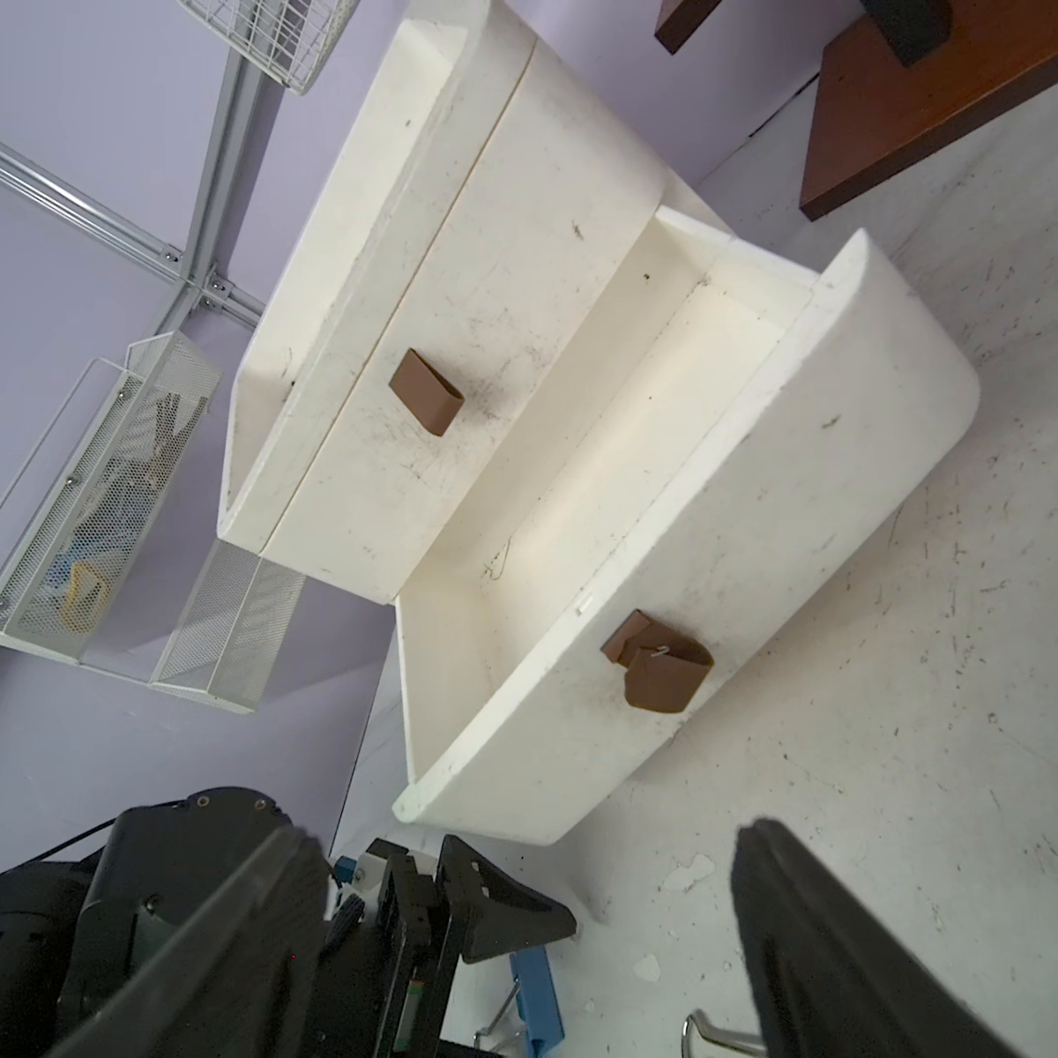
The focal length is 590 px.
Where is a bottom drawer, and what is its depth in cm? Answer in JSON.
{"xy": [728, 435], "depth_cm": 18.5}
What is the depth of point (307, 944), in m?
0.092
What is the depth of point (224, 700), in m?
0.604
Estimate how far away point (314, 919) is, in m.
0.095
